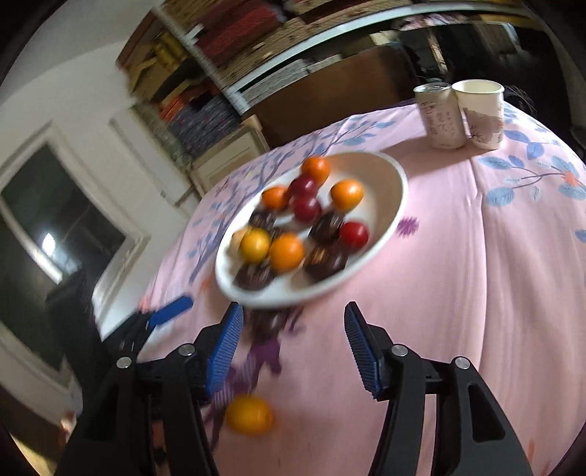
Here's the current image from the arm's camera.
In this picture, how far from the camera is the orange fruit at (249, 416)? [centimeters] Around 13.1 cm
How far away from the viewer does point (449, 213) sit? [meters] Around 0.182 m
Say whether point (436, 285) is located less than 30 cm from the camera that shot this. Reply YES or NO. YES
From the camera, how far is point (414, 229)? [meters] Around 0.198 m
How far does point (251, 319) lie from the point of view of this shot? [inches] Around 9.4 in
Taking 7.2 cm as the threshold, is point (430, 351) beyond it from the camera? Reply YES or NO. YES
